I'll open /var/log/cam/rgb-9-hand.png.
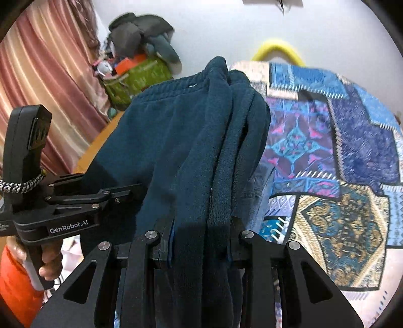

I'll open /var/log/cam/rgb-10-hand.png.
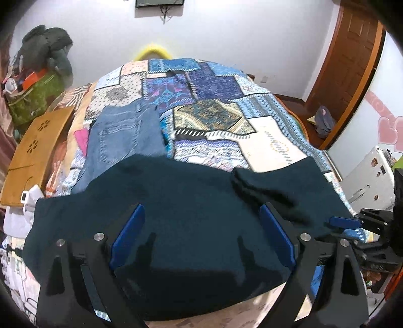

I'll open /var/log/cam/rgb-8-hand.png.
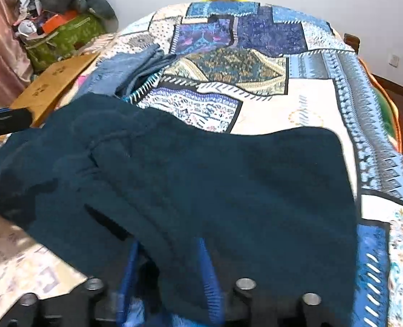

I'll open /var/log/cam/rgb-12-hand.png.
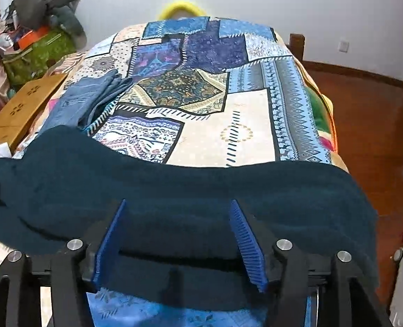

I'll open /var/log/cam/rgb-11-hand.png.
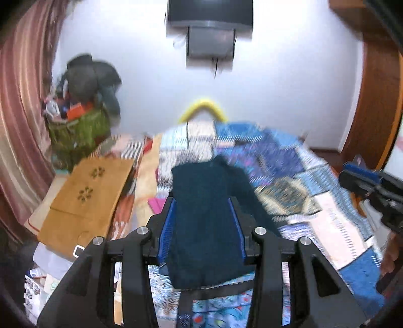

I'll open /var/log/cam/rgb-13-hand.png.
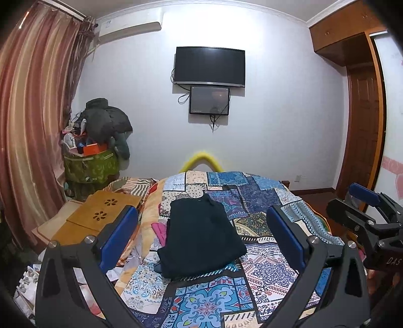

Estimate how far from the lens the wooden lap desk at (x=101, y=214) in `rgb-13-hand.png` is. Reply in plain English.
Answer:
The z-distance from the camera to the wooden lap desk at (x=101, y=214) in `rgb-13-hand.png` is 24.5 inches.
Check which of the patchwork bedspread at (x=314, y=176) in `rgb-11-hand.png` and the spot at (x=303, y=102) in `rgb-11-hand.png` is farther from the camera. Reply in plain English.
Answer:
From the camera's viewpoint, the farther of the patchwork bedspread at (x=314, y=176) in `rgb-11-hand.png` and the spot at (x=303, y=102) in `rgb-11-hand.png` is the spot at (x=303, y=102) in `rgb-11-hand.png`.
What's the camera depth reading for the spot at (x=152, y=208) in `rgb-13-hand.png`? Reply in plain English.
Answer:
The spot at (x=152, y=208) in `rgb-13-hand.png` has a depth from the camera of 27.8 inches.
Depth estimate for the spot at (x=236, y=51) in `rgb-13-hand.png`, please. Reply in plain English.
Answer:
Seen from the camera, the spot at (x=236, y=51) in `rgb-13-hand.png` lies at a depth of 50.9 inches.
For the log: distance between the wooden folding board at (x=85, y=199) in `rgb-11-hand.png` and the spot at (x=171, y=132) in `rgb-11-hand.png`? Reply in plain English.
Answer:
Taking depth into account, the wooden folding board at (x=85, y=199) in `rgb-11-hand.png` and the spot at (x=171, y=132) in `rgb-11-hand.png` are 20.1 inches apart.
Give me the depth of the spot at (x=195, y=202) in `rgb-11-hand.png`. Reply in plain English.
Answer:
The spot at (x=195, y=202) in `rgb-11-hand.png` lies at roughly 13.8 inches from the camera.
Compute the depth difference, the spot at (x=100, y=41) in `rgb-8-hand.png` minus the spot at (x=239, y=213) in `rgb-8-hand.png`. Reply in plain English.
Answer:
How much farther the spot at (x=100, y=41) in `rgb-8-hand.png` is than the spot at (x=239, y=213) in `rgb-8-hand.png` from the camera: 31.8 inches.
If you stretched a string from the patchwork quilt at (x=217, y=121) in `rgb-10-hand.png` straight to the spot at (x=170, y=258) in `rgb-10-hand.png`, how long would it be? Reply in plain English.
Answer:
The real-world distance between the patchwork quilt at (x=217, y=121) in `rgb-10-hand.png` and the spot at (x=170, y=258) in `rgb-10-hand.png` is approximately 14.1 inches.
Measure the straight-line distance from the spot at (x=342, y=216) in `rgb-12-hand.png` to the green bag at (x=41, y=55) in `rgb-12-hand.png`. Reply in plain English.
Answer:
The Euclidean distance from the spot at (x=342, y=216) in `rgb-12-hand.png` to the green bag at (x=41, y=55) in `rgb-12-hand.png` measures 72.7 inches.
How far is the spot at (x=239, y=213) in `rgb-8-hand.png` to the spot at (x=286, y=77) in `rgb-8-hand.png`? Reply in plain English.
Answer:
Straight-line distance, the spot at (x=239, y=213) in `rgb-8-hand.png` to the spot at (x=286, y=77) in `rgb-8-hand.png`: 13.9 inches.
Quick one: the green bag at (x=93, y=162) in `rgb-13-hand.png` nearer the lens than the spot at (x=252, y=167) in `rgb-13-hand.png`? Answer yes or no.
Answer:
Yes.
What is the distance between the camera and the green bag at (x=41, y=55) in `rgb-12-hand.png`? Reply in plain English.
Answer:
The green bag at (x=41, y=55) in `rgb-12-hand.png` sits 44.4 inches from the camera.
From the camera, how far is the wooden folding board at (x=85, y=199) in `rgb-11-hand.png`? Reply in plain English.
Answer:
The picture puts the wooden folding board at (x=85, y=199) in `rgb-11-hand.png` at a depth of 18.0 inches.
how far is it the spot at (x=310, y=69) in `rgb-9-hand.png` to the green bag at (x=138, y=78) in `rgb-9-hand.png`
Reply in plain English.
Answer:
The real-world distance between the spot at (x=310, y=69) in `rgb-9-hand.png` and the green bag at (x=138, y=78) in `rgb-9-hand.png` is approximately 47.7 inches.
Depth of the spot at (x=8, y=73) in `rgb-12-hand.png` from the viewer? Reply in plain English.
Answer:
The spot at (x=8, y=73) in `rgb-12-hand.png` appears at a camera distance of 47.1 inches.
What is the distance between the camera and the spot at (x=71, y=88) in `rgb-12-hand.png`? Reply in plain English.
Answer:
From the lens, the spot at (x=71, y=88) in `rgb-12-hand.png` is about 20.9 inches away.
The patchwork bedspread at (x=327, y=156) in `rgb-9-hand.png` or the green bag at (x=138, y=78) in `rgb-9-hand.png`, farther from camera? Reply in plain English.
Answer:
Between the patchwork bedspread at (x=327, y=156) in `rgb-9-hand.png` and the green bag at (x=138, y=78) in `rgb-9-hand.png`, the more distant from the lens is the green bag.
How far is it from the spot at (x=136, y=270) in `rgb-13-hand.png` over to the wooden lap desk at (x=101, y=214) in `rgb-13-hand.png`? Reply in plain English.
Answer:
A string stretched from the spot at (x=136, y=270) in `rgb-13-hand.png` to the wooden lap desk at (x=101, y=214) in `rgb-13-hand.png` would measure 16.2 inches.
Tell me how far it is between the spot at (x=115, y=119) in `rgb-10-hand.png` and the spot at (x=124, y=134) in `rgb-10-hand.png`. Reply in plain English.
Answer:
The actual distance between the spot at (x=115, y=119) in `rgb-10-hand.png` and the spot at (x=124, y=134) in `rgb-10-hand.png` is close to 3.2 inches.
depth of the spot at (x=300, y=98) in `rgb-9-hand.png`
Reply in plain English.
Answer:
As far as I can tell, the spot at (x=300, y=98) in `rgb-9-hand.png` is 12.1 inches from the camera.
